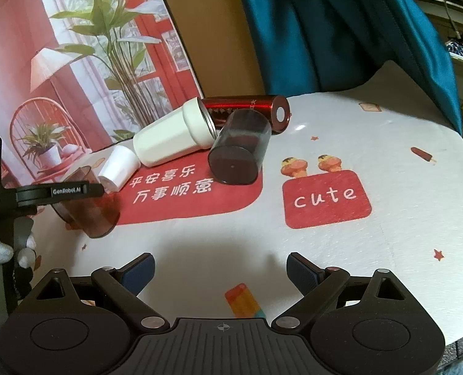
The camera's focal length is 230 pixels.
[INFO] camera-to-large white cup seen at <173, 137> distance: 13.7 in
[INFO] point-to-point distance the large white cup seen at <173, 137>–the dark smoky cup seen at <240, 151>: 5.6 in
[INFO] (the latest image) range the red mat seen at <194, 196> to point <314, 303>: 9.9 in
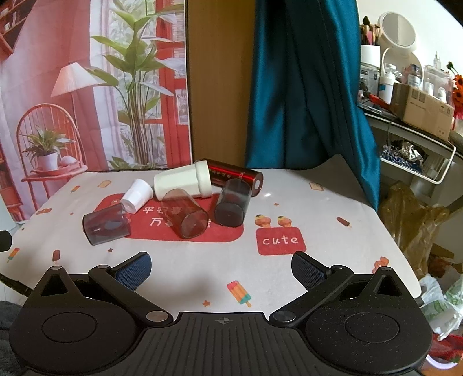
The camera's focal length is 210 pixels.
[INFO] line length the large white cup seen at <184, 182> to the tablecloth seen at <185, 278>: 9.1 in
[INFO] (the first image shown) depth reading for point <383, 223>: 7.2 in
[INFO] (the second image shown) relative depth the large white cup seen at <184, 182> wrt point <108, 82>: -7.0 in
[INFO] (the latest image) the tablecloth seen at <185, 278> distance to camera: 13.2 in
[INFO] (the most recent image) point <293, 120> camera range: 21.6 in
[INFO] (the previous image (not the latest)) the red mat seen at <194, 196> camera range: 11.9 in
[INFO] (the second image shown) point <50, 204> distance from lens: 20.5 in
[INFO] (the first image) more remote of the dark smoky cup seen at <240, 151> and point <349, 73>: point <349, 73>
